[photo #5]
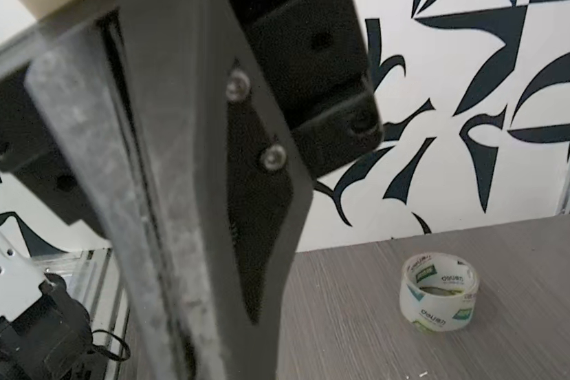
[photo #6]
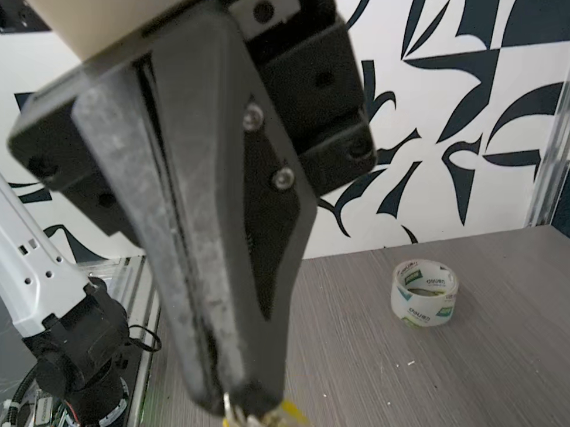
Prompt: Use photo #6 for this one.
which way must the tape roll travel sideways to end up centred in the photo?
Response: left

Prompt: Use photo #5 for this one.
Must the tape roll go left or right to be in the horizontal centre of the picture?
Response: left

